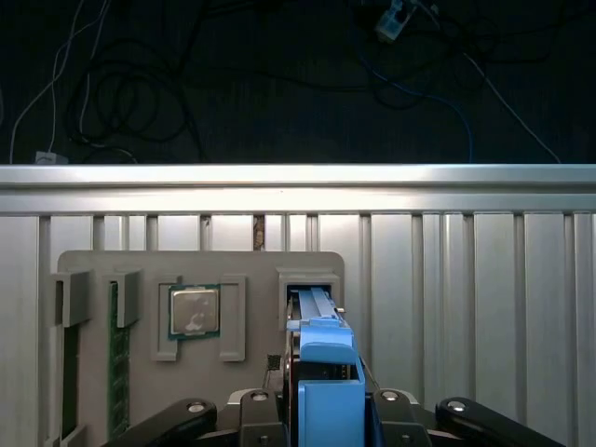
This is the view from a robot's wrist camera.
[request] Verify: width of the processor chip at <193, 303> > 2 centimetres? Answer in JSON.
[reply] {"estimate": true}
